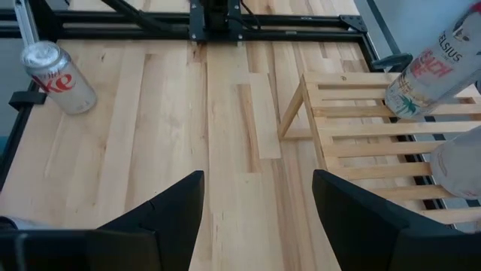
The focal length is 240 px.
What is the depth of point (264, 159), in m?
0.453
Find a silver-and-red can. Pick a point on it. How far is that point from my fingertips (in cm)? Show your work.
Where the fingertips would meet: pixel (262, 178), depth ~ 10.9 cm
Silver-and-red can: pixel (52, 70), depth ~ 37.1 cm
Ahead = object depth - fingertip depth = 37.1 - 10.9 = 26.2 cm
Right of the fingertips ~ -29.6 cm
Down from the fingertips ~ -12.1 cm
Total distance = sqrt(ahead**2 + right**2 + down**2) = sqrt(26.2**2 + (-29.6)**2 + (-12.1)**2) = 41.3 cm
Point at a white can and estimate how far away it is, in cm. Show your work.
Position in the image: (443, 71)
Opposite edges: (428, 47), (464, 87)
Span in pixels = sqrt((464 - 428)**2 + (87 - 47)**2) = 54 px
Real span ~ 5.3 cm
Depth = focal length * real span / span in pixels = 240 * 5.3 / 54 = 23.6 cm
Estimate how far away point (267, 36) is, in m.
0.589
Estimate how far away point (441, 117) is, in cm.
32.8
